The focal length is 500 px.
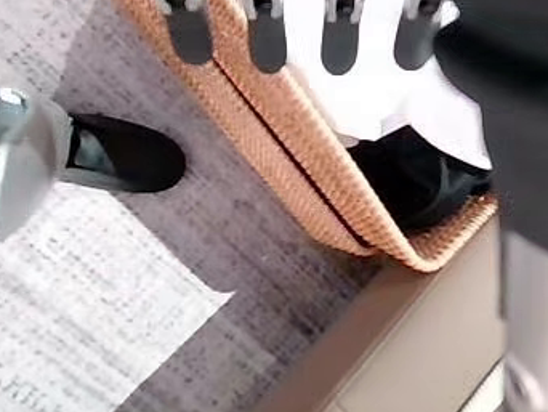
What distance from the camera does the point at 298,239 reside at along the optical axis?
24.58 inches

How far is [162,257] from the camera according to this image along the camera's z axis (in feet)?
1.905

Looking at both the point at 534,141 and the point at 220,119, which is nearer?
the point at 534,141

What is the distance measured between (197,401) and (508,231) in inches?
22.52

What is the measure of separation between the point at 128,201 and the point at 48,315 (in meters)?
0.145

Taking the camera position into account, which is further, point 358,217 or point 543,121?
point 358,217

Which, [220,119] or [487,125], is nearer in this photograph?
[487,125]

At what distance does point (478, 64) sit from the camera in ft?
0.231

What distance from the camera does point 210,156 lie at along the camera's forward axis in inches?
23.29

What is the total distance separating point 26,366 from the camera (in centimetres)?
54.6

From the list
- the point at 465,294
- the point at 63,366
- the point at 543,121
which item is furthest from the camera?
the point at 63,366

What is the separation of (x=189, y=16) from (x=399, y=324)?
12.49 inches

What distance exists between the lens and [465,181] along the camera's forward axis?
43.3 cm

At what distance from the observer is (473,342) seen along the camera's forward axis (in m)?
0.394

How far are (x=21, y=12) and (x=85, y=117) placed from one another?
0.402ft

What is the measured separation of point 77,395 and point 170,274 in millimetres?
160

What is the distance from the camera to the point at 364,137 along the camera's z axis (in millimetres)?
413

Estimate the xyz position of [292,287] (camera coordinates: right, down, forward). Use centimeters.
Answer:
(2.5, 10.3, 62.2)

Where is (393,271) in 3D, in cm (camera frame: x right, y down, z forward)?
(11.6, 6.3, 46.6)

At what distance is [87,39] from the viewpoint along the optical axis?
1.802ft

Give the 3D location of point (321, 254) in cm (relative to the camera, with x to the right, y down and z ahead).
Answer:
(6.3, 6.2, 63.1)

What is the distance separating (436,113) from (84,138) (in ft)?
1.080

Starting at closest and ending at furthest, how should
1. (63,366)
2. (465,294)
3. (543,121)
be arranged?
1. (543,121)
2. (465,294)
3. (63,366)
